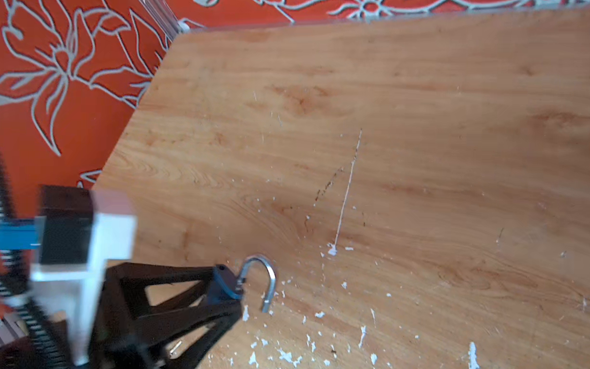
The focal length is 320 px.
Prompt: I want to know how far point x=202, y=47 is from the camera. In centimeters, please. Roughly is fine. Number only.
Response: 74

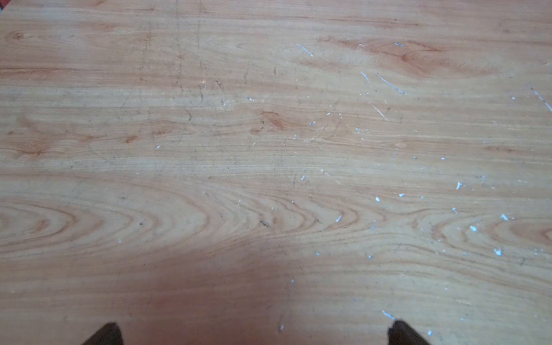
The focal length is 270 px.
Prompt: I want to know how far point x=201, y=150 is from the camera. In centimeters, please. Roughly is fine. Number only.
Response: 21

